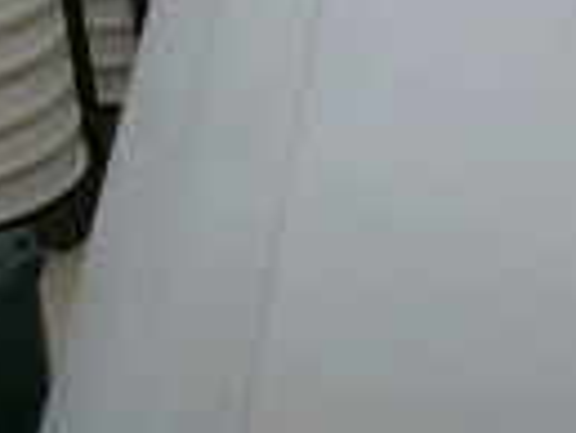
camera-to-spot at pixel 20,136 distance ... 11.9 inches
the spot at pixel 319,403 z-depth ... 2.5 inches
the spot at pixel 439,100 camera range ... 2.6 inches
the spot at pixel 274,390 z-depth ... 2.6 inches
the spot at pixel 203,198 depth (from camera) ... 2.9 inches
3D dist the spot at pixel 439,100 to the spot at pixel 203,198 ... 0.8 inches
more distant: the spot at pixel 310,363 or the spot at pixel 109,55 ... the spot at pixel 109,55
